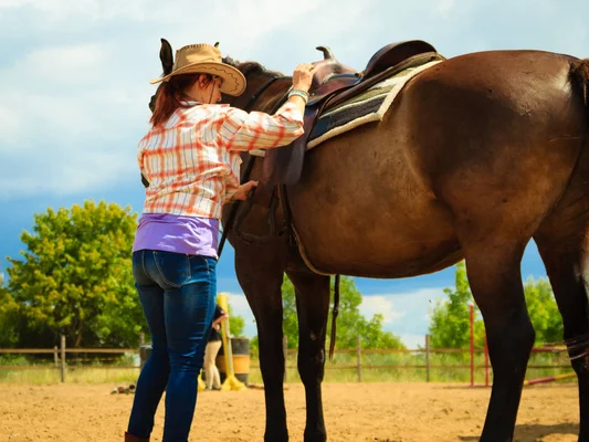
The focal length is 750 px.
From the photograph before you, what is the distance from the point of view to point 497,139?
328cm

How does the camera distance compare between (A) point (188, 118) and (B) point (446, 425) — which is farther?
(B) point (446, 425)

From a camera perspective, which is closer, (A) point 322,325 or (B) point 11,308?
(A) point 322,325

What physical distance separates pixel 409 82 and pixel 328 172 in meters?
0.59

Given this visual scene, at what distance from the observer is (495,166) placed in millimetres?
3260

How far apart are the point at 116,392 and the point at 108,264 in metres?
24.8

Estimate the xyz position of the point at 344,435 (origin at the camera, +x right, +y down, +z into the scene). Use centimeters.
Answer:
(39, 170, 594)

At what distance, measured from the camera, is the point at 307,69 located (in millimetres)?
3585

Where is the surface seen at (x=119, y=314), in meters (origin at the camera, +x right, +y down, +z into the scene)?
(-9.06, 4.84, 38.74)

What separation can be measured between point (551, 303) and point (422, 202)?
38549 mm

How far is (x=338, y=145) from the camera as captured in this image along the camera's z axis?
3.75 meters

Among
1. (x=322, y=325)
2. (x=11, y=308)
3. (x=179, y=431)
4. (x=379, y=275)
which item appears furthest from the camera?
(x=11, y=308)

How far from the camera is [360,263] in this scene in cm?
389

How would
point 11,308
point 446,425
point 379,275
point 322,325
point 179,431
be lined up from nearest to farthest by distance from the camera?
point 179,431 → point 379,275 → point 322,325 → point 446,425 → point 11,308

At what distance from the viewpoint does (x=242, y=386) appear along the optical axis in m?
14.2

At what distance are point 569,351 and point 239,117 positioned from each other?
1.90 meters

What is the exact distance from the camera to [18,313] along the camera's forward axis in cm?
3661

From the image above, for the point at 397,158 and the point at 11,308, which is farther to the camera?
the point at 11,308

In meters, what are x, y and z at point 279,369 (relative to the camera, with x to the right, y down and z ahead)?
(-0.09, 0.86, 4.36)

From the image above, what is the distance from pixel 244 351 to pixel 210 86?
11935 millimetres

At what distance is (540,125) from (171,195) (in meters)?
1.63

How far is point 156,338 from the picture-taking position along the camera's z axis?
3.38 meters

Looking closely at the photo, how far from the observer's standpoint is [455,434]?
20.6 ft
